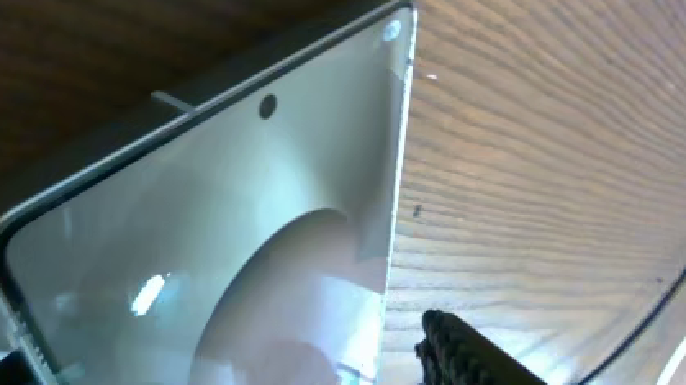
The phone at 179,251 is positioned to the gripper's left.
